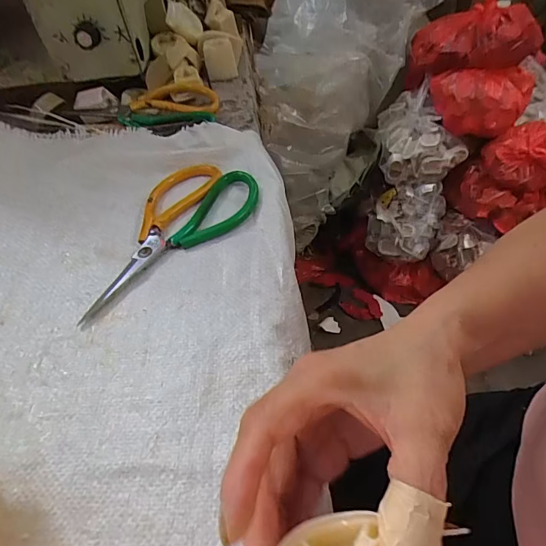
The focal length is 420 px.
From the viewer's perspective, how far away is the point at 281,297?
0.325 metres

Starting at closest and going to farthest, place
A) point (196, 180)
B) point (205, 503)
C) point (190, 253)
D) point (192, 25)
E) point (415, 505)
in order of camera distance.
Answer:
point (415, 505) < point (205, 503) < point (190, 253) < point (196, 180) < point (192, 25)

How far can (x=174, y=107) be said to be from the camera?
48.8 centimetres

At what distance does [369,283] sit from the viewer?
3.894 ft

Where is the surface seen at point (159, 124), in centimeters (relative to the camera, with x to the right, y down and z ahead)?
(-13.0, -17.1, 48.5)

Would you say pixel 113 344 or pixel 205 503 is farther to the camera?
pixel 113 344

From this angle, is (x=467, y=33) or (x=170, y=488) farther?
(x=467, y=33)

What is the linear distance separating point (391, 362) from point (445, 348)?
2.9 cm

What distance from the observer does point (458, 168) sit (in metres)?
1.029

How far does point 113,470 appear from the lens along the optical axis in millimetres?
250

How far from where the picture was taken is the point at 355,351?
0.188 m

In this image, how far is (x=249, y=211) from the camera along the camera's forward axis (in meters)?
0.377

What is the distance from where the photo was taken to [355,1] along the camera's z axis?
0.938 metres

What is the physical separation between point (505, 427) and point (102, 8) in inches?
21.92

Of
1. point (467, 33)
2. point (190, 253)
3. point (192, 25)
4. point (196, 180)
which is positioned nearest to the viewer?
point (190, 253)

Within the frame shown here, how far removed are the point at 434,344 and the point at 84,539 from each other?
8.37 inches

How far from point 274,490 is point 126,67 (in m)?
0.491

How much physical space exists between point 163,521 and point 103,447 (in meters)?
0.061

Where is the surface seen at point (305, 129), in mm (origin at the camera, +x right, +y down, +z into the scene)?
(72, -320, 937)

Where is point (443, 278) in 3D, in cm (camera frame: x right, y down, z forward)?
(44.1, 1.4, 108.7)

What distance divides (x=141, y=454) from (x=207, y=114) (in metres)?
0.373

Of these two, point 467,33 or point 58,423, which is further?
point 467,33

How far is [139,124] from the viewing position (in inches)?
18.79
